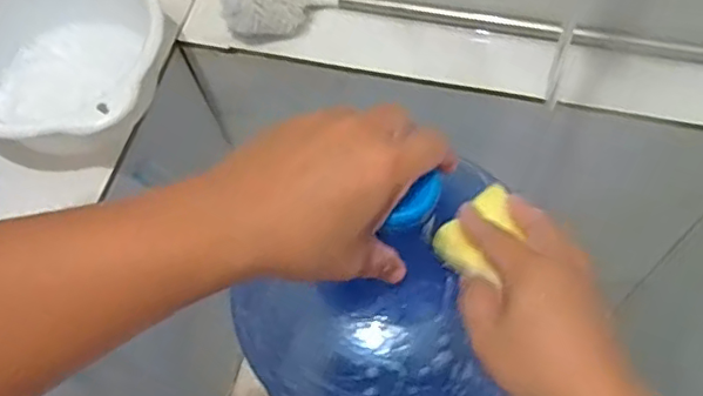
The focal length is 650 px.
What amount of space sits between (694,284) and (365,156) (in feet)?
1.660

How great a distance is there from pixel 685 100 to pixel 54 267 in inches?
22.06

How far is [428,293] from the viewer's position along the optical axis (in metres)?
0.442

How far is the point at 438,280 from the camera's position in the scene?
1.456 ft

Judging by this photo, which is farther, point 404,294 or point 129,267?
point 404,294

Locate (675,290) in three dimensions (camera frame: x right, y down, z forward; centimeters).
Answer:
(36.7, 10.6, 72.1)

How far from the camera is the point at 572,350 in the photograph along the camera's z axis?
0.336 meters

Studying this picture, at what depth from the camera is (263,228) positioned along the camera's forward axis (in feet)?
1.038

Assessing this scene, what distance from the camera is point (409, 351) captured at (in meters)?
0.433

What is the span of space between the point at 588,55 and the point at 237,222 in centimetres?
44.4

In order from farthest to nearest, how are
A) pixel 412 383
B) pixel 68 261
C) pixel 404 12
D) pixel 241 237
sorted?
pixel 404 12, pixel 412 383, pixel 241 237, pixel 68 261

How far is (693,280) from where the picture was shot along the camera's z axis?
0.686 meters

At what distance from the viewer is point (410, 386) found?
430 mm

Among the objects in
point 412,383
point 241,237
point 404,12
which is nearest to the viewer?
point 241,237

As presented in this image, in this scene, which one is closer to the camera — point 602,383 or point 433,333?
point 602,383

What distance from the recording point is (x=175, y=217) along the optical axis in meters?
0.299

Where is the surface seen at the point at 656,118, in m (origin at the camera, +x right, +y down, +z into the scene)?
(0.282, -0.072, 0.604)

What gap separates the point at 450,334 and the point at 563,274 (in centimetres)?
9.9

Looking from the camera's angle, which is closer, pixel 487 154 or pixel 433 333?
pixel 433 333

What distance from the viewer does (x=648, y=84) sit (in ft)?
2.020

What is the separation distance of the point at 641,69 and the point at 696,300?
0.247m

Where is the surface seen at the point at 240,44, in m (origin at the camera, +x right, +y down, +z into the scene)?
(-0.112, -0.153, 0.685)

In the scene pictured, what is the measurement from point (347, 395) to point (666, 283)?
489mm
